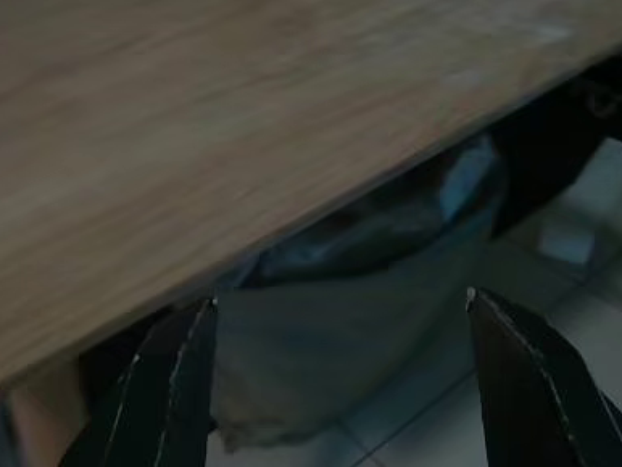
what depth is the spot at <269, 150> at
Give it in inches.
The z-distance from the camera to the spot at <269, 150> is 12.9 in.
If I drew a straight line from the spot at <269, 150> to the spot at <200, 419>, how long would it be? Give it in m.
Taking depth into account, the spot at <269, 150> and the spot at <200, 419> are 0.246 m apart.
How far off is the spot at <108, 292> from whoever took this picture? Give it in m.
The camera is separated from the spot at <108, 292> by 0.256 m.
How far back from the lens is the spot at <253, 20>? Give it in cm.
Relative to the camera, the spot at <253, 20> sits at a depth of 45.4 cm.
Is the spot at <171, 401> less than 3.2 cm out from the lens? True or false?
false
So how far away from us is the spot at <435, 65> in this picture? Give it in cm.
From the lens, the spot at <435, 65> is about 39.7 cm away.
